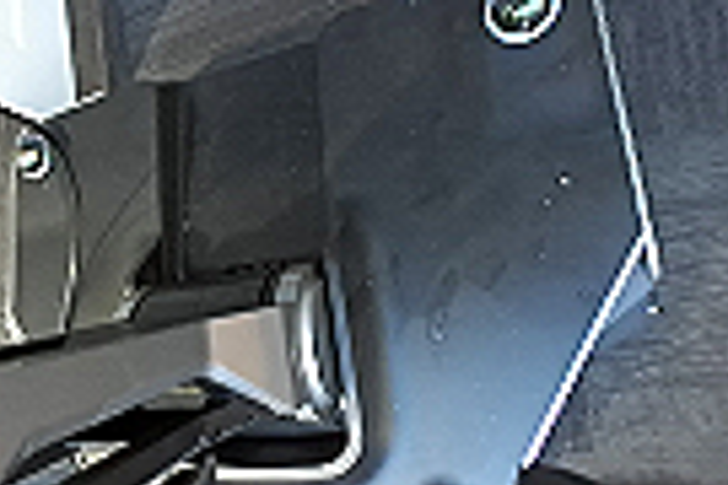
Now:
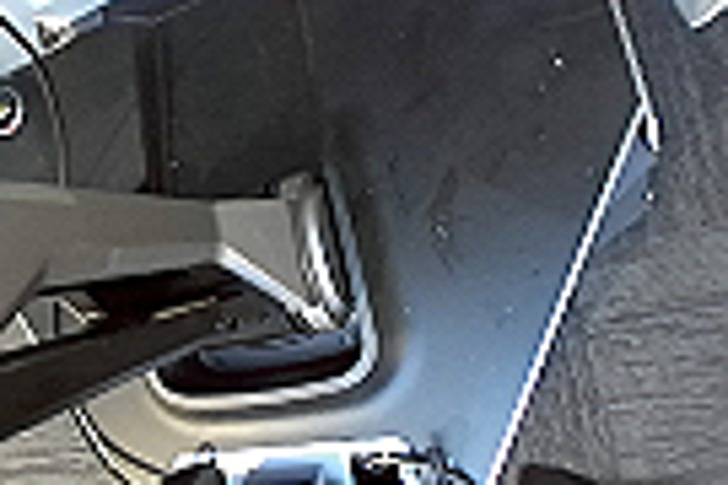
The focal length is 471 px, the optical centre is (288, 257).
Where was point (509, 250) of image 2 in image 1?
[501, 360]
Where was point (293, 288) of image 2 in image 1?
[281, 396]
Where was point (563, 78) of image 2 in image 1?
[568, 196]
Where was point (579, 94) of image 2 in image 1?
[583, 213]
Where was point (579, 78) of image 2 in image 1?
[584, 198]
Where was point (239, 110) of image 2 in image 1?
[254, 180]
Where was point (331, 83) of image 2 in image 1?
[342, 171]
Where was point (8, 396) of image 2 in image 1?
out of view
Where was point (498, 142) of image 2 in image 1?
[499, 251]
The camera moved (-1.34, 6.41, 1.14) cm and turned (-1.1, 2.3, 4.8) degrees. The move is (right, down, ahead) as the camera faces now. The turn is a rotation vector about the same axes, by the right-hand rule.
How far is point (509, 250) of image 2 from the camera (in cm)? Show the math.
In image 1: (501, 360)
Lens distortion: small
Corrected for the turn = (501, 360) rotated by (1.1, -2.3, -4.8) degrees = (485, 332)
Shift in y = 332 - 250 = 82 px
Pixels from centre = 332 - 257 = 75 px
Depth = (focal length · move down - pixels from centre · move ahead) / shift = (471 · 6.41 - 75 · 1.14) / 82 = (3019.11 - 85.5) / 82 = 2933.61 / 82 = 35.8 cm
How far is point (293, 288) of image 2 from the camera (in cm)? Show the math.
In image 1: (281, 396)
Lens distortion: small
Corrected for the turn = (281, 396) rotated by (1.1, -2.3, -4.8) degrees = (273, 387)
Shift in y = 387 - 288 = 99 px
Pixels from centre = 387 - 257 = 130 px
Depth = (focal length · move down - pixels from centre · move ahead) / shift = (471 · 6.41 - 130 · 1.14) / 99 = (3019.11 - 148.2) / 99 = 2870.91 / 99 = 29.0 cm
